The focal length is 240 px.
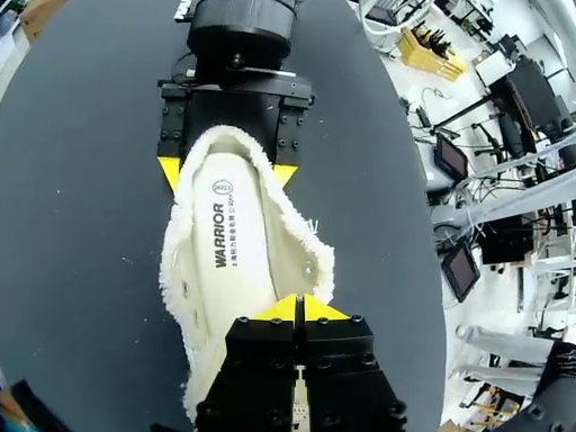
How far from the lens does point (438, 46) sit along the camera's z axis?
1395mm

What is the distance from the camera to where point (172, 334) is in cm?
17.5

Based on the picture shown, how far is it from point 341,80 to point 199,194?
24.4 cm

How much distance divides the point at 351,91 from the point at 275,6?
21.8 cm

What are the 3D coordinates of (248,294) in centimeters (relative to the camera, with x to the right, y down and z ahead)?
(-3.3, 6.3, 18.3)

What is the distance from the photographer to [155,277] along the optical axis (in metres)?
0.18

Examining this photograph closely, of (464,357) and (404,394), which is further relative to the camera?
(464,357)

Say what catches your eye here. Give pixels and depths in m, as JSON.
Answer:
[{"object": "insole", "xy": [235, 242], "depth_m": 0.187}]

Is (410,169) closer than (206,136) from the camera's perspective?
No

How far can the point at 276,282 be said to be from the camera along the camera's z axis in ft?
0.61

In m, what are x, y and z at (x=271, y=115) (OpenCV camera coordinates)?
(-0.019, -0.109, 0.241)

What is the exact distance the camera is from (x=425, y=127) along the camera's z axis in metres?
1.47

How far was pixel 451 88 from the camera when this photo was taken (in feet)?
5.97

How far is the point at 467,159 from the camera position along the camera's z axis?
100.3 cm

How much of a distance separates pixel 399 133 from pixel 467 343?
1.97 m

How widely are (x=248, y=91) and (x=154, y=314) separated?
20.4 cm

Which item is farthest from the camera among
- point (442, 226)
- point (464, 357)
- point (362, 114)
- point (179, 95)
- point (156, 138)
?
point (464, 357)

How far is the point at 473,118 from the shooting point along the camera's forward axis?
6.144 feet
